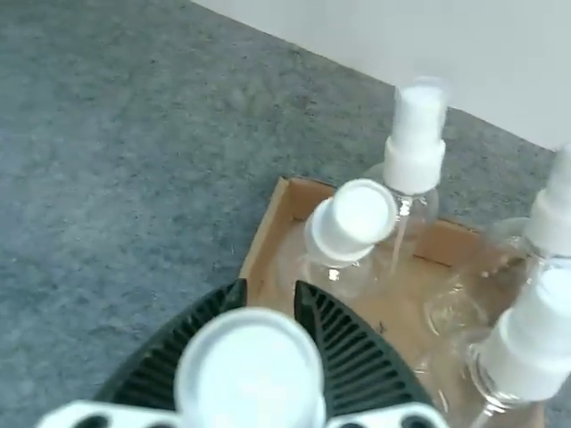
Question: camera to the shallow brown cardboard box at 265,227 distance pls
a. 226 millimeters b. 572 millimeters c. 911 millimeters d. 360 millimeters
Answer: a

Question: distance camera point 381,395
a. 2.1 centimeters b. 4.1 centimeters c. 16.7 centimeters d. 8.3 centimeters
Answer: d

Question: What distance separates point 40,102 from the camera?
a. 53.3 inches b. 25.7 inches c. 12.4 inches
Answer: c

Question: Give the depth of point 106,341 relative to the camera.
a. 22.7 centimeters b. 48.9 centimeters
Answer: a

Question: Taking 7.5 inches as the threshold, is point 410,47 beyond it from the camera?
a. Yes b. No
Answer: a

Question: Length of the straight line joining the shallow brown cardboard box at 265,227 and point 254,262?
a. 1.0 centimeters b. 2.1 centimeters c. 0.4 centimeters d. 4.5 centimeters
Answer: b

